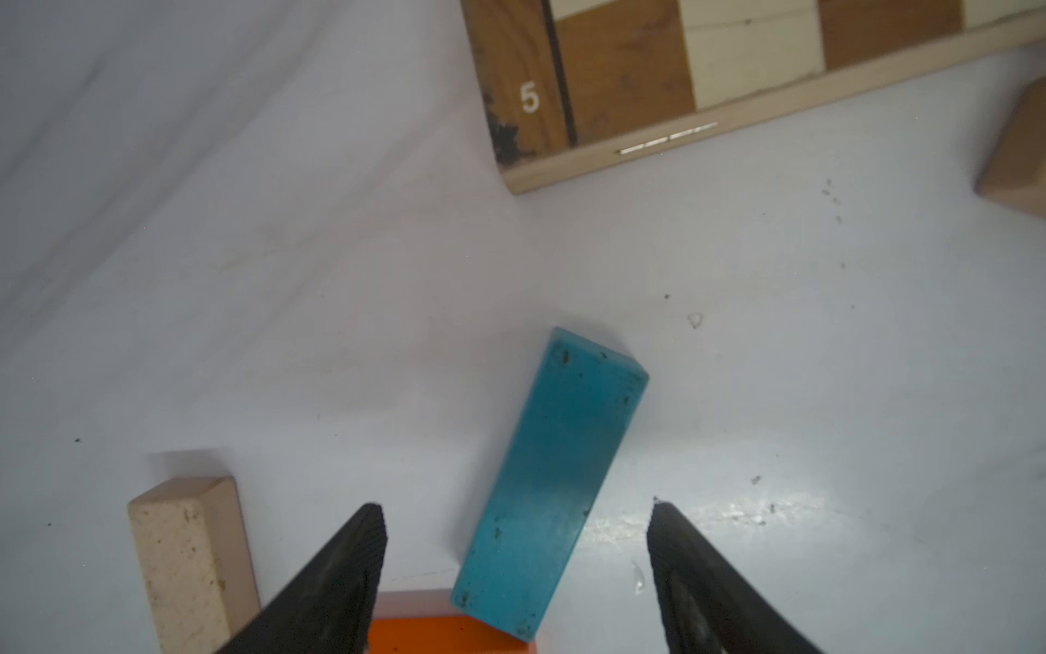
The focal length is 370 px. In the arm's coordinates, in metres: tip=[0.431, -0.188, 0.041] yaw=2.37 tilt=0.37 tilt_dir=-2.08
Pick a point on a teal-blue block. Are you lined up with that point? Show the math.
Teal-blue block: at (552, 481)
Where the gripper would land: (523, 492)
Gap right in the image ≈ 0.009 m
Gap up in the image ≈ 0.003 m
Image right, in the arm's axes = (cos(yaw), sin(yaw)) = (cos(2.37), sin(2.37)) = (-0.717, 0.697)
Image up, in the arm's axes = (-sin(yaw), cos(yaw)) = (-0.697, -0.717)
Move = gap right * image right + gap up * image up = 0.009 * (-0.717, 0.697) + 0.003 * (-0.697, -0.717) = (-0.009, 0.004) m
Goal = tip + move = (0.431, -0.188) + (-0.009, 0.004) = (0.422, -0.184) m
Length of the move = sqrt((-0.009)^2 + 0.004^2) = 0.010 m
Lined up (within 0.02 m)? 0.010 < 0.02, so yes
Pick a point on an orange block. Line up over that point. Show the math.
Orange block: at (447, 628)
Where the gripper would land: (523, 492)
Gap right in the image ≈ -0.028 m
Gap up in the image ≈ -0.058 m
Image right, in the arm's axes = (cos(yaw), sin(yaw)) = (cos(2.37), sin(2.37)) = (-0.717, 0.697)
Image up, in the arm's axes = (-sin(yaw), cos(yaw)) = (-0.697, -0.717)
Move = gap right * image right + gap up * image up = -0.028 * (-0.717, 0.697) + (-0.058) * (-0.697, -0.717) = (0.061, 0.022) m
Goal = tip + move = (0.431, -0.188) + (0.061, 0.022) = (0.492, -0.166) m
Length of the move = sqrt(0.061^2 + 0.022^2) = 0.065 m
Lined up already (within 0.02 m)? 0.065 >= 0.02, so no
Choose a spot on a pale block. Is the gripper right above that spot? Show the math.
Pale block: at (189, 560)
Where the gripper would land: (523, 492)
Gap right in the image ≈ -0.116 m
Gap up in the image ≈ -0.032 m
Image right, in the arm's axes = (cos(yaw), sin(yaw)) = (cos(2.37), sin(2.37)) = (-0.717, 0.697)
Image up, in the arm's axes = (-sin(yaw), cos(yaw)) = (-0.697, -0.717)
Move = gap right * image right + gap up * image up = -0.116 * (-0.717, 0.697) + (-0.032) * (-0.697, -0.717) = (0.105, -0.058) m
Goal = tip + move = (0.431, -0.188) + (0.105, -0.058) = (0.536, -0.246) m
Length of the move = sqrt(0.105^2 + (-0.058)^2) = 0.120 m
Lined up (within 0.02 m)? 0.120 >= 0.02, so no
